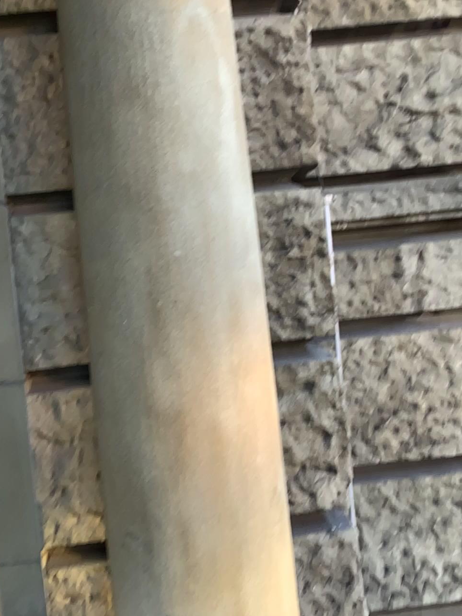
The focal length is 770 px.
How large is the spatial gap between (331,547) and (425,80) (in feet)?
5.19

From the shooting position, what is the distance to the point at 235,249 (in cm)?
164

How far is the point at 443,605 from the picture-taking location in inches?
109

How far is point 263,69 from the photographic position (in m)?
2.21

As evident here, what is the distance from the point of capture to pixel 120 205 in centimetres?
158

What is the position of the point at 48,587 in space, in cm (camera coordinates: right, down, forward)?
(-52, 79, 227)

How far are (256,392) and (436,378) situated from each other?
4.01 feet

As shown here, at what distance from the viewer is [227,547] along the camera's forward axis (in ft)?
5.33

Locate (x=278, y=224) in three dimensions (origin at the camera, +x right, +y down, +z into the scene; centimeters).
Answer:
(13, -24, 218)

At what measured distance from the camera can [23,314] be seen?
2.24m

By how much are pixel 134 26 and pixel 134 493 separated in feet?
3.17

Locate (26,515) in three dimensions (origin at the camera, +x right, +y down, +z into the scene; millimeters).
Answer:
(-577, 584, 2231)

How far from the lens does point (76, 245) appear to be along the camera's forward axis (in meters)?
1.67

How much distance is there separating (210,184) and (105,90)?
0.29 m

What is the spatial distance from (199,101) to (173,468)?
2.49ft

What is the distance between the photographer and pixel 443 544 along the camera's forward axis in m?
2.74

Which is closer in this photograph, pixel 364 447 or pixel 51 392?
pixel 51 392

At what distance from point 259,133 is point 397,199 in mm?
649

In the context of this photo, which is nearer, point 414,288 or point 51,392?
point 51,392

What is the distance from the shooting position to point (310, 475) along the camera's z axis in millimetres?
2303
